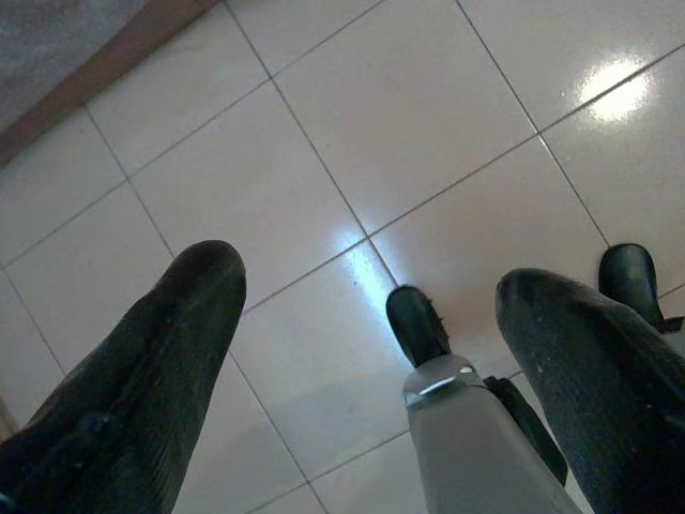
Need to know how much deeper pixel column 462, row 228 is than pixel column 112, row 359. 57.6 cm, approximately.
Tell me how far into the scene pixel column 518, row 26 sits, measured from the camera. Pixel column 518, row 26 sits about 60.6 cm away.
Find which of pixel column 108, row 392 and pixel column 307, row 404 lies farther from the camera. My answer is pixel column 307, row 404.
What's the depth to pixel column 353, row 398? It's 68.3 cm away.
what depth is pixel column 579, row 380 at 7.4 cm.
